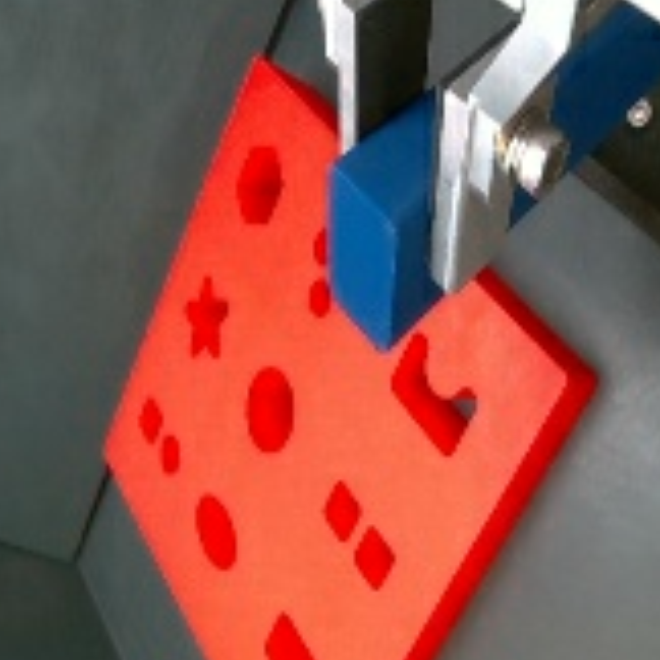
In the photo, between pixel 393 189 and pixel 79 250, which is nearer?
pixel 393 189

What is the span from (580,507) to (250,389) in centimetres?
18.3

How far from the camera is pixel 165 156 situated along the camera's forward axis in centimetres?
44.8

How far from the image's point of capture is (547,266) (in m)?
0.312

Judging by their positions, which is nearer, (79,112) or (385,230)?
(385,230)

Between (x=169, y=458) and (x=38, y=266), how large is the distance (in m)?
0.150

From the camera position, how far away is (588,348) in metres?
0.298

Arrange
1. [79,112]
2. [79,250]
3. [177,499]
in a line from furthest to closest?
[79,250]
[79,112]
[177,499]

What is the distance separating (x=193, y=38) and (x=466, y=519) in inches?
11.52

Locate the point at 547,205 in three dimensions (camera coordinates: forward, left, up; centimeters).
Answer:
(31.3, -11.0, 4.7)

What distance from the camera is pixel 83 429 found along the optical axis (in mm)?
512

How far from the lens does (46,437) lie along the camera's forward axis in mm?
512

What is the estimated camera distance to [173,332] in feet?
1.345

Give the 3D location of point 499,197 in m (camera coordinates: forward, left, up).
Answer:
(0.120, -0.032, 0.019)

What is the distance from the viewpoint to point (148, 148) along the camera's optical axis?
44.6 cm

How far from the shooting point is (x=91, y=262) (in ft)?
1.540

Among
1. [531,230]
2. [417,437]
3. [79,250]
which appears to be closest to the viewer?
[417,437]

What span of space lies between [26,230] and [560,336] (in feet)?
1.187

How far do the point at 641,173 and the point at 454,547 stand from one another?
15.4cm

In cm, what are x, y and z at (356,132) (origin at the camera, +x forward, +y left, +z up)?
(14.5, -0.6, 3.3)

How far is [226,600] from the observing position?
371 millimetres

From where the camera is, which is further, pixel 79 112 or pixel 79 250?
pixel 79 250

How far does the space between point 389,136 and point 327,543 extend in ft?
0.707
